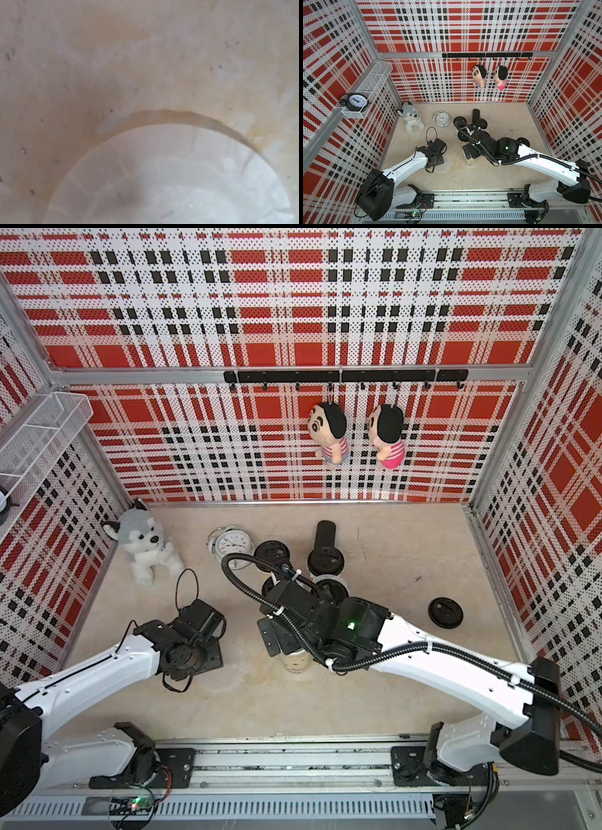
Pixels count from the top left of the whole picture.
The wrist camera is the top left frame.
- For the point at [268, 86] and the point at [8, 20], how much farther from the camera is the first in cm? Just the number.
= 2.9
- depth of the point at [202, 141]
(Unit: cm) Just the number.
= 12.5
- What's the range from the camera to the point at [158, 77] in cm? Just the number.
= 11.8
- camera to the point at [198, 74] distance pls
(Unit: cm) Just the number.
= 12.2
